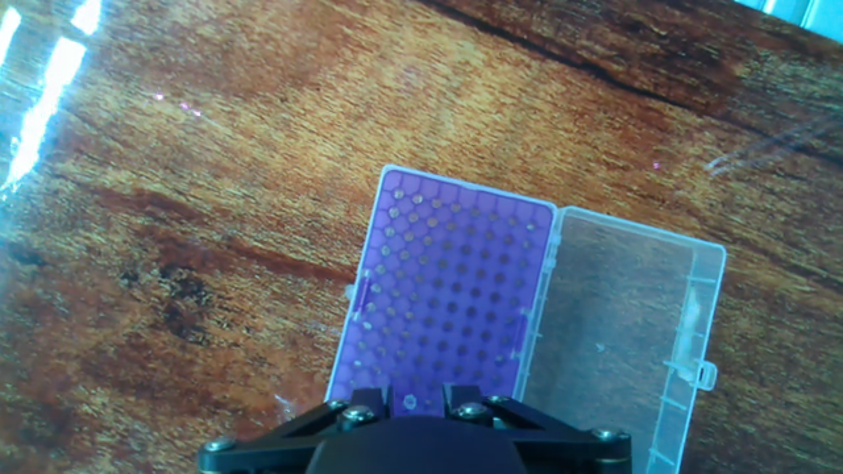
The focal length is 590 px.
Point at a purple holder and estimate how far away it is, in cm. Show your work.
Pixel: (452, 262)
Opposite edges: (358, 280), (526, 322)
Span in the image = sqrt((526 - 358)^2 + (322 - 280)^2) = 173 px
Actual span ≈ 7.8 cm
Depth = focal length * actual span / span in the image = 590 * 7.8 / 173 = 26.6 cm
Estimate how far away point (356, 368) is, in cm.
26.7
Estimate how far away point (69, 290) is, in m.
0.32
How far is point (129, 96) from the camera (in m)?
0.32
